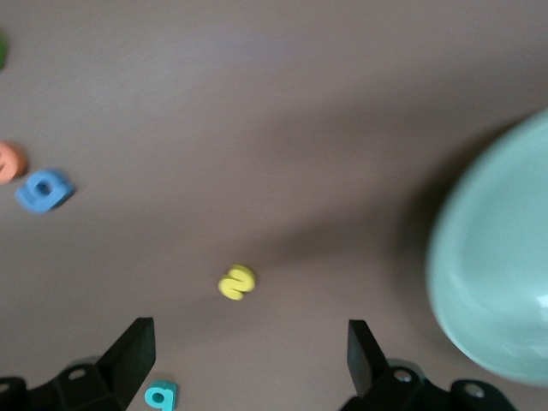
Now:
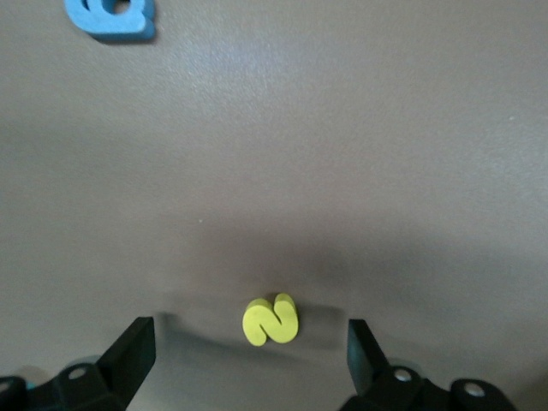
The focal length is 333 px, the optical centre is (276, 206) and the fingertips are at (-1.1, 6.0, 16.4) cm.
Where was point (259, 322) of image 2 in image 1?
[230, 287]
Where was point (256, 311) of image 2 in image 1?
[225, 283]
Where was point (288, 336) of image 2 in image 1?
[251, 285]
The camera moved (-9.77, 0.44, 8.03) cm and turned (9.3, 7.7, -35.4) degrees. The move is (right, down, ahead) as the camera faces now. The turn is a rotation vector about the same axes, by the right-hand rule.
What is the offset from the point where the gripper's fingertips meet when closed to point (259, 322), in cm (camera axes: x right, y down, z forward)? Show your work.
In image 1: (230, 287)
Lens distortion: small
With the camera's turn undone = (230, 287) rotated by (-9.3, -7.7, 35.4) degrees = (123, 287)
Parallax in x = 123 - 259 = -136 px
Pixels from centre = 123 - 276 = -153 px
Depth = (focal length · move right - pixels from centre · move ahead) / parallax = (333 · (-9.77) - (-153) · 8.03) / (-136) = (-3253.41 - (-1228.59)) / (-136) = -2024.82 / (-136) = 14.9 cm
Right of the camera = (x - centre x) · depth / focal length = (259 - 276) · 14.9 / 333 = -0.8 cm
Down from the camera = (y - centre y) · depth / focal length = (322 - 206) · 14.9 / 333 = 5.2 cm
Offset = (right, down, depth) - fingertips = (-0.8, 5.2, 14.9) - (-1.1, 6.0, 16.4) = (0.3, -0.8, -1.5) cm
Between the fingers? yes
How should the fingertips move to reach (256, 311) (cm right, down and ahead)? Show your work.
In image 1: (225, 283)
Lens distortion: small
With the camera's turn undone = (225, 283) rotated by (-9.3, -7.7, 35.4) degrees = (122, 281)
Parallax in x = 122 - 256 = -134 px
Pixels from centre = 122 - 276 = -154 px
Depth = (focal length · move right - pixels from centre · move ahead) / parallax = (333 · (-9.77) - (-154) · 8.03) / (-134) = (-3253.41 - (-1236.62)) / (-134) = -2016.79 / (-134) = 15.1 cm
Right of the camera = (x - centre x) · depth / focal length = (256 - 276) · 15.1 / 333 = -0.9 cm
Down from the camera = (y - centre y) · depth / focal length = (311 - 206) · 15.1 / 333 = 4.8 cm
Offset = (right, down, depth) - fingertips = (-0.9, 4.8, 15.1) - (-1.1, 6.0, 16.4) = (0.2, -1.2, -1.3) cm
Between the fingers? maybe
